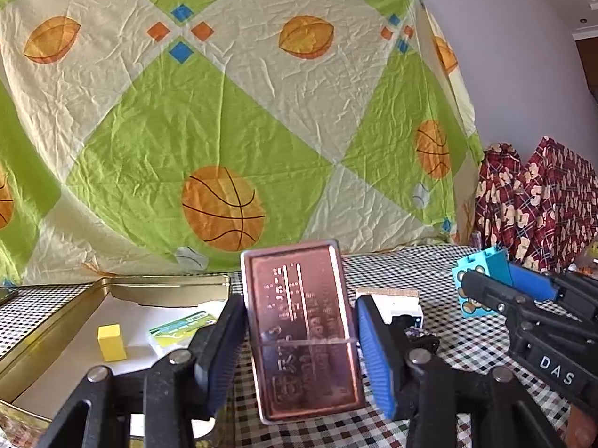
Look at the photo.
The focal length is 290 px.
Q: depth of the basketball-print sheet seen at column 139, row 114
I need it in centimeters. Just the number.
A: 42.1
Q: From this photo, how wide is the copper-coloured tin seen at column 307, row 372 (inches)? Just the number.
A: 1.6
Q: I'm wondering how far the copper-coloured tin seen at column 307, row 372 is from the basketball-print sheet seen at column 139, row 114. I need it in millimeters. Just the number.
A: 500
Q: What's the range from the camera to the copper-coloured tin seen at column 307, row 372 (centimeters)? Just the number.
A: 10.0
